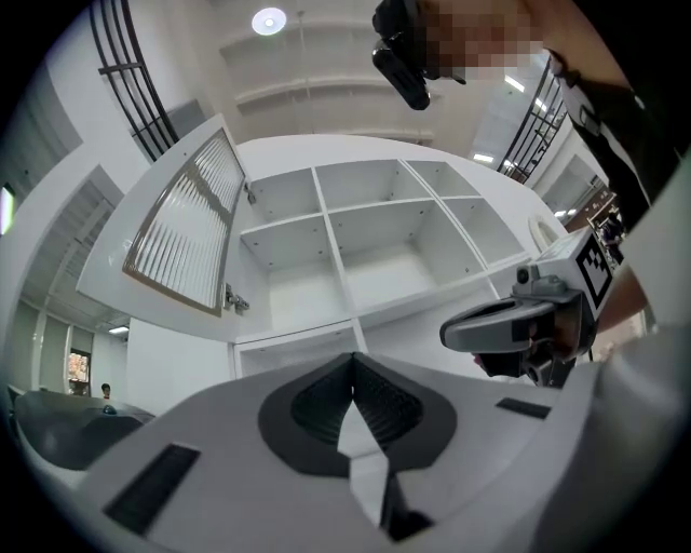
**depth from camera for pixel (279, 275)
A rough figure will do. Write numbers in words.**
sixty-four centimetres

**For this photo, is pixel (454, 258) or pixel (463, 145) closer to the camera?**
pixel (454, 258)

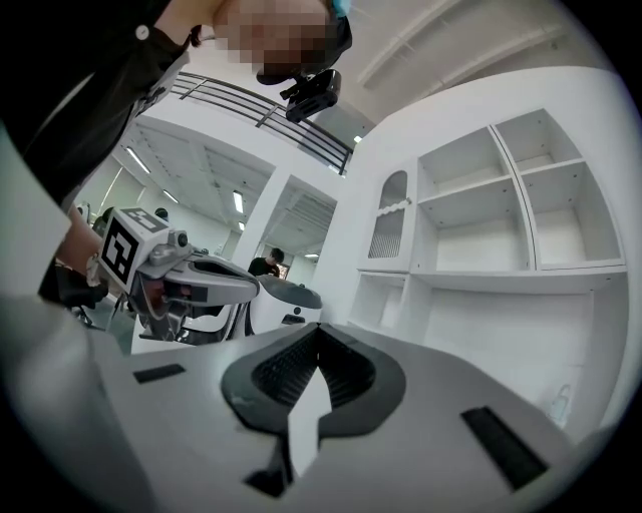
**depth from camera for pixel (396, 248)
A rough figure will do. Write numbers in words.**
sixty-one centimetres

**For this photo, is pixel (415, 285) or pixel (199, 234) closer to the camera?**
pixel (415, 285)

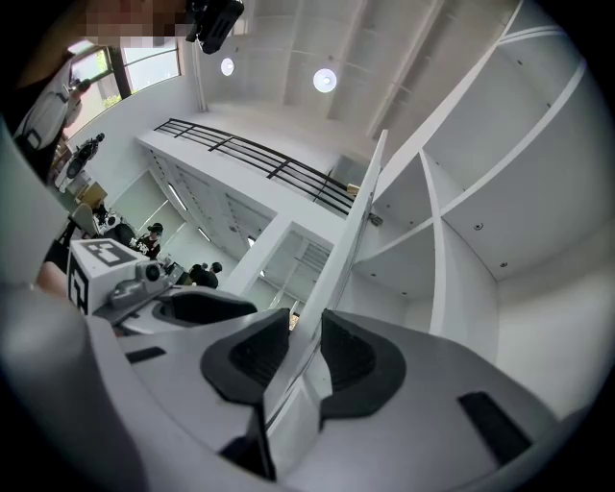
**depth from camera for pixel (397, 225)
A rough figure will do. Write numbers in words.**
fifty-five centimetres

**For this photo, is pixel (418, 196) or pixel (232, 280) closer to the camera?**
pixel (418, 196)

